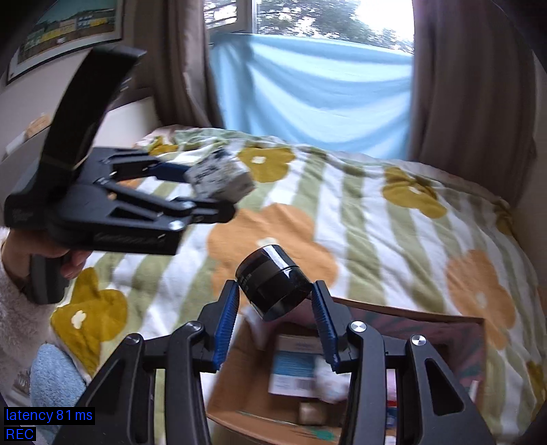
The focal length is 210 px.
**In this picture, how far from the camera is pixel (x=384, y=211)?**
51.9 centimetres

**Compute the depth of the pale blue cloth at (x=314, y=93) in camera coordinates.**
88.8 centimetres

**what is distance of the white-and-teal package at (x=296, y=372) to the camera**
22.2 centimetres

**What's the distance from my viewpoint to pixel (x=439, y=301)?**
28.5 centimetres

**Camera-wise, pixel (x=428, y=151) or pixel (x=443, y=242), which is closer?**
pixel (x=443, y=242)

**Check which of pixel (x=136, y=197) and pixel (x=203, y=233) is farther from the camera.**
pixel (x=203, y=233)

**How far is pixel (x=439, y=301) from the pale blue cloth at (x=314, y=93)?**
104.5 centimetres

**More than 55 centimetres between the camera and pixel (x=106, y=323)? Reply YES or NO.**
NO

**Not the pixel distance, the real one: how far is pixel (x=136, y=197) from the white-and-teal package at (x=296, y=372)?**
25.2 centimetres

